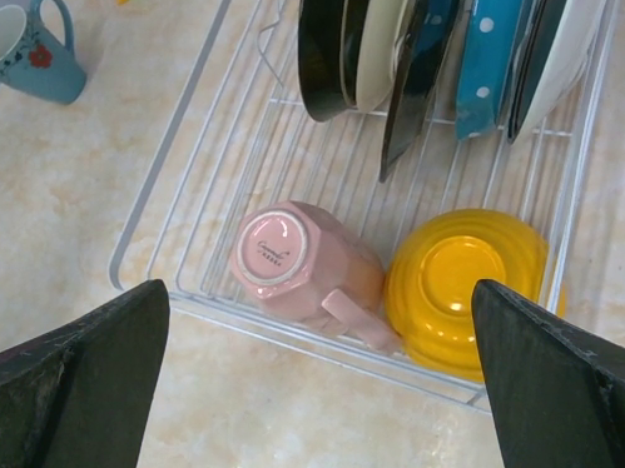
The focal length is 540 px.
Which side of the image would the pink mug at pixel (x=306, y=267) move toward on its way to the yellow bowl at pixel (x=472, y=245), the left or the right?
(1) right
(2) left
1
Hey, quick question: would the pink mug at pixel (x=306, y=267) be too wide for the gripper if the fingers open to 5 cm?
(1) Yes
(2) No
1
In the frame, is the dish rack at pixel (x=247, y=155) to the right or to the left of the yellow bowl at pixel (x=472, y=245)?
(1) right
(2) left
2
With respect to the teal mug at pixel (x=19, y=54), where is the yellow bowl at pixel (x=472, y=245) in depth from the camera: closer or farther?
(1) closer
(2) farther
1
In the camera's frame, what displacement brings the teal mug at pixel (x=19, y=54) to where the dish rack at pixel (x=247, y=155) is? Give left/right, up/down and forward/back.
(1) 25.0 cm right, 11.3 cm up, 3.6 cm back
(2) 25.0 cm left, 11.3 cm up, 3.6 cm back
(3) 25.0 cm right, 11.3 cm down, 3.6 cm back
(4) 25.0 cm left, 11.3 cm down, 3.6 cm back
3
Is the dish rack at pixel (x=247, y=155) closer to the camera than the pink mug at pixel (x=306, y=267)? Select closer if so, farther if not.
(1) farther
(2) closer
1
